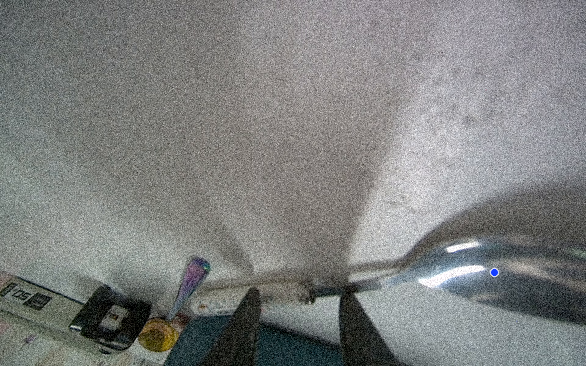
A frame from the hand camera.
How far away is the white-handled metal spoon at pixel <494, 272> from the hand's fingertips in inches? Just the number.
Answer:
2.9
